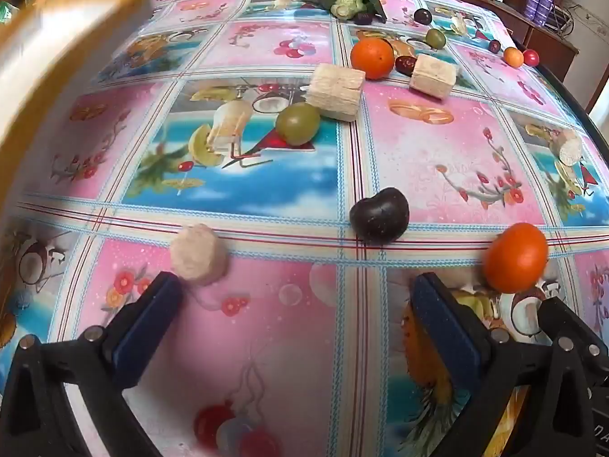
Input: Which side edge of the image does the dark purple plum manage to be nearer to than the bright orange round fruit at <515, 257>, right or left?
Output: left
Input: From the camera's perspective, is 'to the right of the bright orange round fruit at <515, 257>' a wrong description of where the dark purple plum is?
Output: yes
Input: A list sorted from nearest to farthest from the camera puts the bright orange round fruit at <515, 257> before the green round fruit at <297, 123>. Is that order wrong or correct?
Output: correct
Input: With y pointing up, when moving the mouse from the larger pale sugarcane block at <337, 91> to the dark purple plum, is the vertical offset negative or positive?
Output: negative
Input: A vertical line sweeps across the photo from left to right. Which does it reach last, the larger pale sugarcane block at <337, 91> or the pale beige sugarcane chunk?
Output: the larger pale sugarcane block
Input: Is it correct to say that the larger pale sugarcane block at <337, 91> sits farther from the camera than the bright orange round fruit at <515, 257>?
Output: yes
